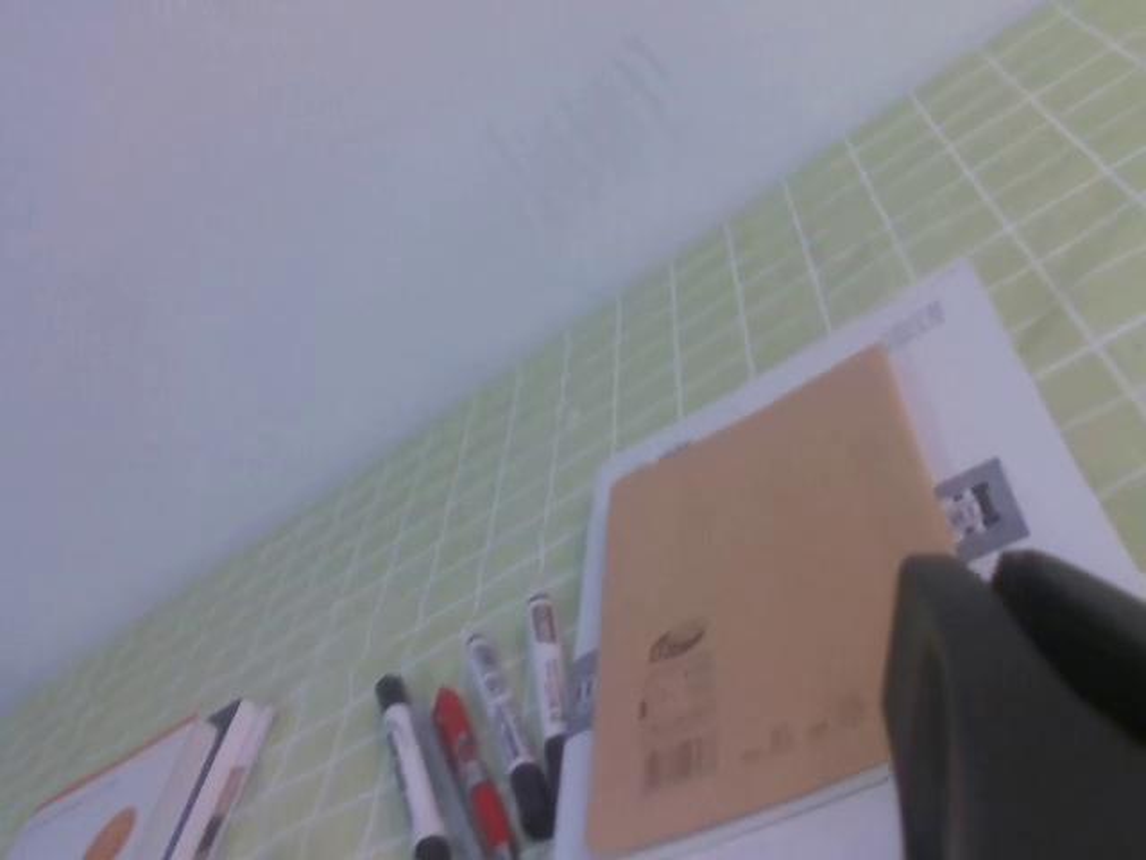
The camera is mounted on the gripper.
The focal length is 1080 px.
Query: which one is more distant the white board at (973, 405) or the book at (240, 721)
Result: the book
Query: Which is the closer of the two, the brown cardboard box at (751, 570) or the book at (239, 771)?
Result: the brown cardboard box
